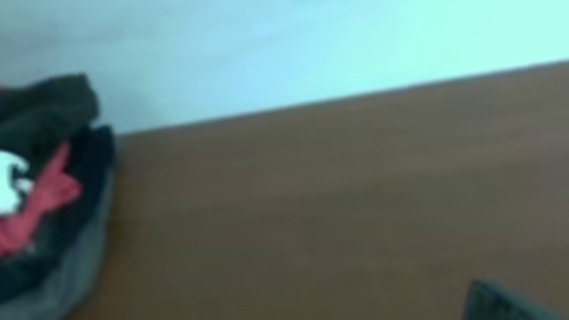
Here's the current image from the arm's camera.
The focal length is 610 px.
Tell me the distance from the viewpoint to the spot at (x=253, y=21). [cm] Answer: Approximately 60.6 centimeters.
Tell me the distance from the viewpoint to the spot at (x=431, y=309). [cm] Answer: Approximately 42.5 centimeters.
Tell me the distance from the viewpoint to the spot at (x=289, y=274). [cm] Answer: Approximately 46.1 centimeters.
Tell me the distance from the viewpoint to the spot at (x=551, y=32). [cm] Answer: Approximately 66.0 centimeters.
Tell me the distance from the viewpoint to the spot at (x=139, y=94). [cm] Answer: Approximately 62.9 centimeters.
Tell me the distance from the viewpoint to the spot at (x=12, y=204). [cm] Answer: Approximately 40.1 centimeters.
